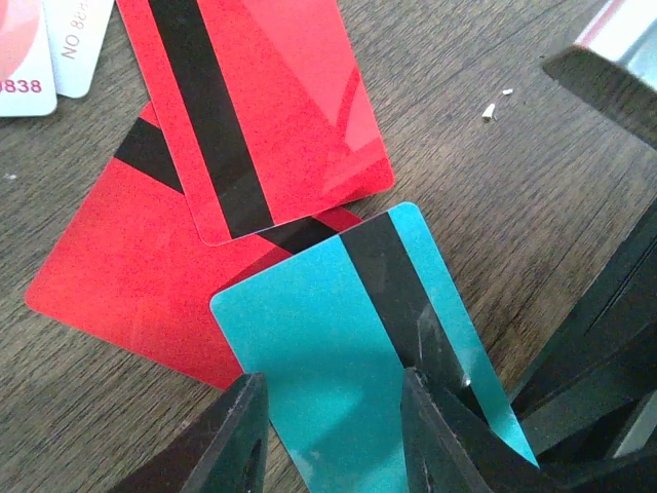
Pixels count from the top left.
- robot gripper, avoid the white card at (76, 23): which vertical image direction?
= down
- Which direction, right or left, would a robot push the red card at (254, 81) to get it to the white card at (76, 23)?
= left
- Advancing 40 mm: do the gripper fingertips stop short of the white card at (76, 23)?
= no
